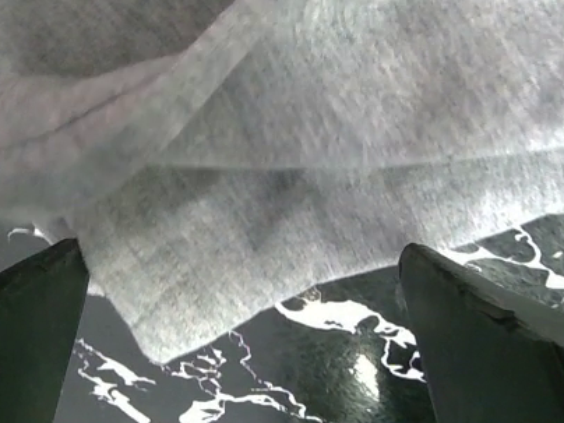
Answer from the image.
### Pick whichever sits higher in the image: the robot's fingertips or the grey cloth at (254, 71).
The grey cloth at (254, 71)

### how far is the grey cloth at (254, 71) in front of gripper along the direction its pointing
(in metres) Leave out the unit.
0.009

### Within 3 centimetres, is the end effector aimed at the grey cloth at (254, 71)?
Nope

